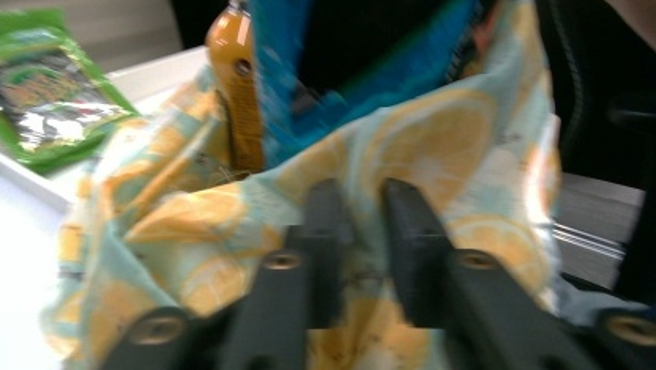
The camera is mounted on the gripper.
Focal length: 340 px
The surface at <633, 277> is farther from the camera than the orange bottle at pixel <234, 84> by 25 centimetres.
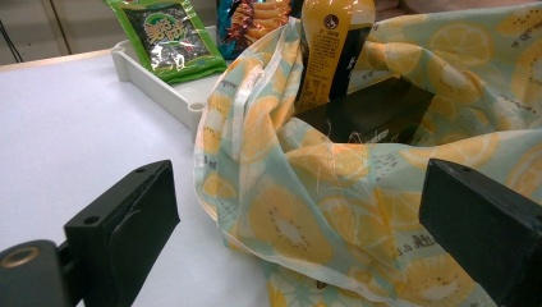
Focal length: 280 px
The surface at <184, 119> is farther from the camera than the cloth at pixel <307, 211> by 15 centimetres.
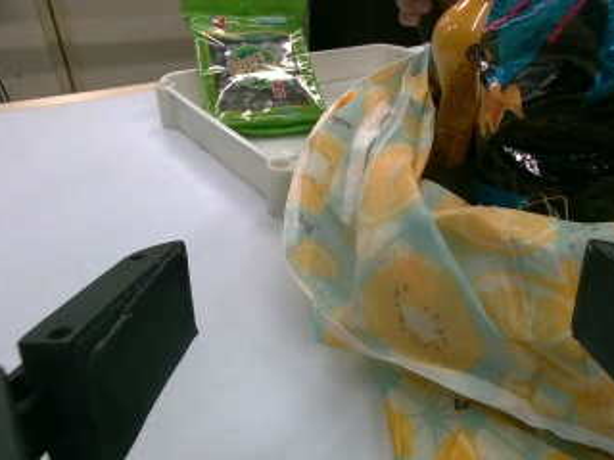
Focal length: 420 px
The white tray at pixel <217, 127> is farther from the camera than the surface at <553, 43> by 18 centimetres.
